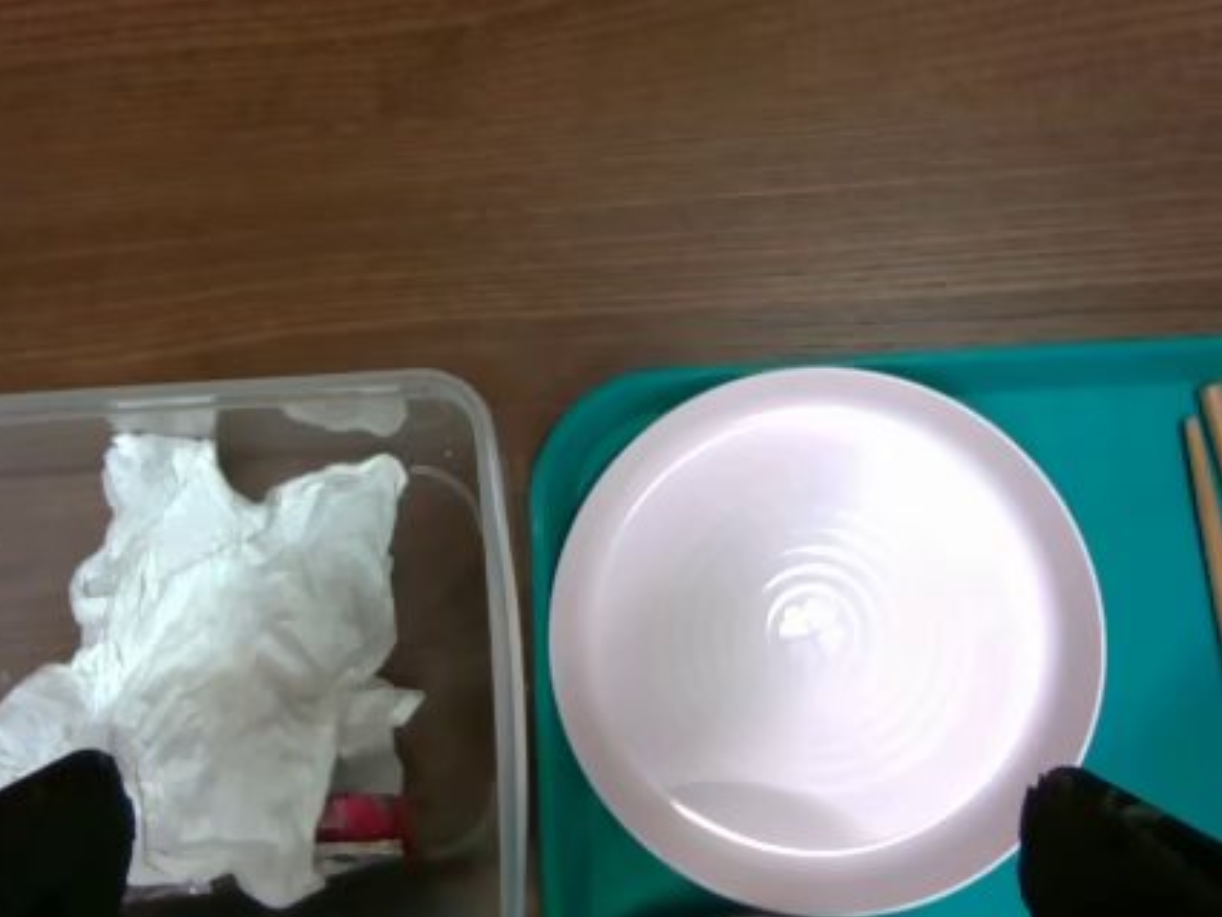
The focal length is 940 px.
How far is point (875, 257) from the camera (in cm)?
35.2
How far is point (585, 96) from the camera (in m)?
0.367
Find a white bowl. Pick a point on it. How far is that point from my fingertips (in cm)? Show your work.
Where the fingertips would meet: at (571, 805), depth ≈ 9.5 cm
White bowl: at (829, 659), depth ≈ 33.7 cm
Ahead = object depth − fingertip depth = 33.7 − 9.5 = 24.2 cm
Right of the fingertips ≈ 9.1 cm
Down from the fingertips ≈ 3.3 cm
Distance = √(ahead² + right² + down²) = √(24.2² + 9.1² + 3.3²) = 26.1 cm
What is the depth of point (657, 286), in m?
0.359
